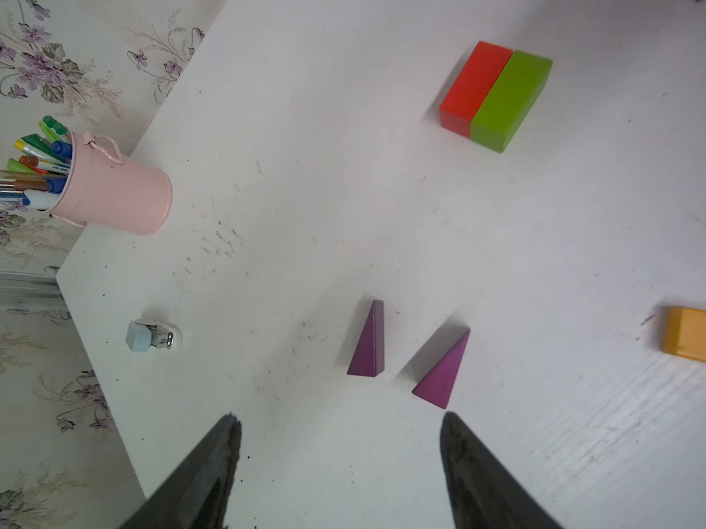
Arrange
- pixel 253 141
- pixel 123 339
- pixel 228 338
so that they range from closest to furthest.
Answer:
pixel 228 338, pixel 253 141, pixel 123 339

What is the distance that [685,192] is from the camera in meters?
0.212

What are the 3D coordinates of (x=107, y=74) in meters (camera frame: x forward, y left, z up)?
(0.389, 0.336, 0.244)

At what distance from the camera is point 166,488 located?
6.5 centimetres

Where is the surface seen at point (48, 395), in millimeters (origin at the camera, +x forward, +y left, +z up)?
(401, 426, -172)

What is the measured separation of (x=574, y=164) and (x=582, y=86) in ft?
0.198

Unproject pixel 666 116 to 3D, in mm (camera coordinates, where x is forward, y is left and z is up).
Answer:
(220, -223, 99)

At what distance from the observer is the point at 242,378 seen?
0.323 m

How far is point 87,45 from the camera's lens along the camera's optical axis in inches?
14.17

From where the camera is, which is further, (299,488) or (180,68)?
(180,68)

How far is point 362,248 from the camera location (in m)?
0.291

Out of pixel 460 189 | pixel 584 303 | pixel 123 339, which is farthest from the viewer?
pixel 123 339

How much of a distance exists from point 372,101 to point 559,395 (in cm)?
29.1

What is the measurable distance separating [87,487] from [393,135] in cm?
53.8

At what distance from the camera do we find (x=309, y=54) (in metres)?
0.344

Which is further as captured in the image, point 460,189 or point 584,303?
point 460,189

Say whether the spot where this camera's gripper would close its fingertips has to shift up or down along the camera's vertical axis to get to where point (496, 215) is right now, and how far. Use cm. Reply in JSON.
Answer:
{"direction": "up", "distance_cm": 8.8}

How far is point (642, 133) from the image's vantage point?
22.4cm

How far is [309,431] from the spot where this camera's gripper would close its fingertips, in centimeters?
22.1

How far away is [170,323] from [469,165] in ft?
1.261

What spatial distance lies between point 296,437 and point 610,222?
0.314 m

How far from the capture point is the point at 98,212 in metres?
0.336

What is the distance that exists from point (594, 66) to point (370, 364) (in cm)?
28.4

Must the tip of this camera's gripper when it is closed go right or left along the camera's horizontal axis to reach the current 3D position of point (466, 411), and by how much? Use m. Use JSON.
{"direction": "right", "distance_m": 0.094}

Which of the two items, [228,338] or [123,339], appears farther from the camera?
[123,339]

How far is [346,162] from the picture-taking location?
309mm

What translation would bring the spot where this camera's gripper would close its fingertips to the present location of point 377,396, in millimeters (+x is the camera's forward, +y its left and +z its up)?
(174, -25, -62)
